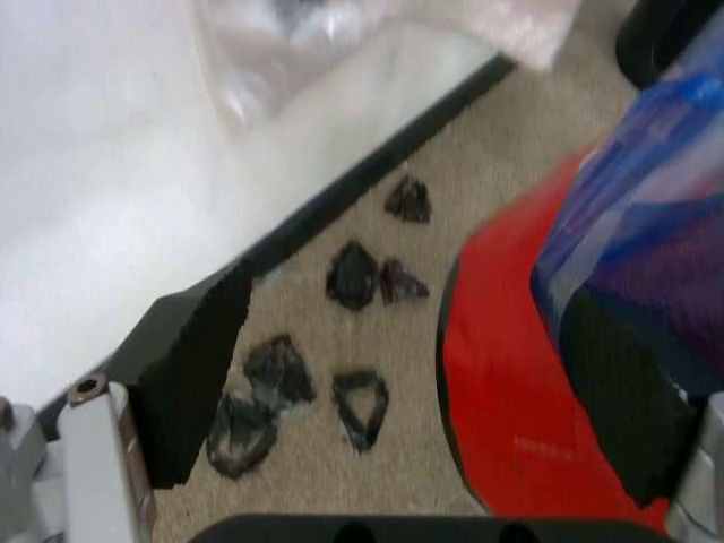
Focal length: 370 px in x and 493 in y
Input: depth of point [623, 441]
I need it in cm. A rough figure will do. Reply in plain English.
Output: Maybe 9 cm.
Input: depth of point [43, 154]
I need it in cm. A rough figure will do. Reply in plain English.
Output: Maybe 19 cm.
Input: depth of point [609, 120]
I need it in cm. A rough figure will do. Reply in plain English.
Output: Maybe 64 cm.
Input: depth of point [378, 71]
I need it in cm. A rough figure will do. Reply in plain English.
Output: Maybe 38 cm.
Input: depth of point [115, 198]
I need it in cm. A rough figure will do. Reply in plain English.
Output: Maybe 24 cm.
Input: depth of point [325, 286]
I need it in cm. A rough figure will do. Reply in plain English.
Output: Maybe 44 cm.
